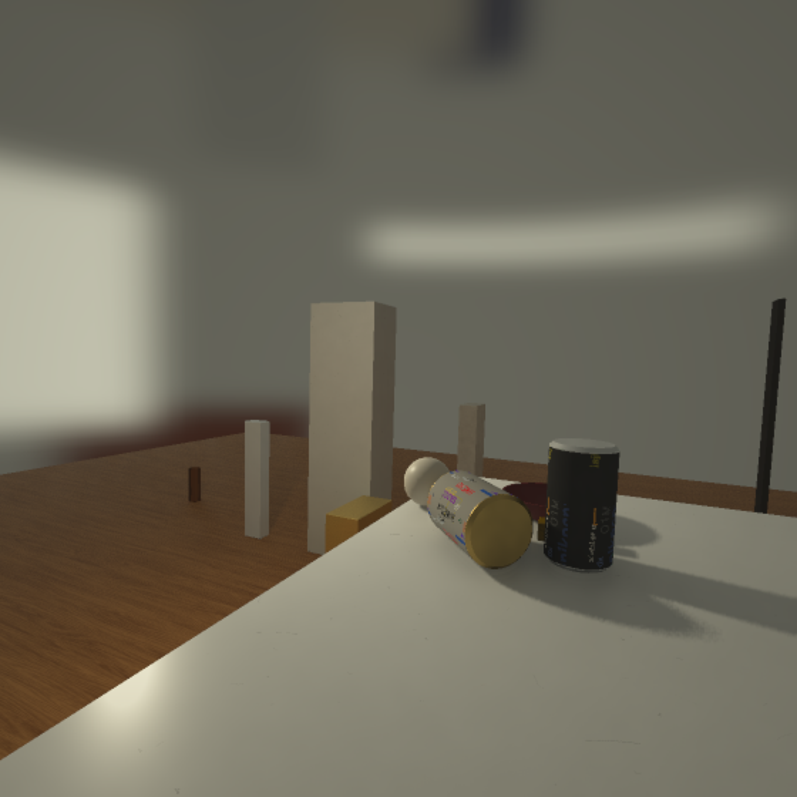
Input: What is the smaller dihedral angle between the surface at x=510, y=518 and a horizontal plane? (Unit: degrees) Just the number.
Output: 90
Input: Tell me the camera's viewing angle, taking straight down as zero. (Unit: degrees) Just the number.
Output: 86
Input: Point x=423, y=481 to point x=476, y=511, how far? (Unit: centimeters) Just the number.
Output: 18.4
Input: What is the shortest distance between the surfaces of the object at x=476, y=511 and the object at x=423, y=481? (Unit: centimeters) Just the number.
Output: 6.9
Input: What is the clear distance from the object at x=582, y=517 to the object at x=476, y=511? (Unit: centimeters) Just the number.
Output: 2.0
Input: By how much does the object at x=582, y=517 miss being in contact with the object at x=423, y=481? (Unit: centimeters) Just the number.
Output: 16.0
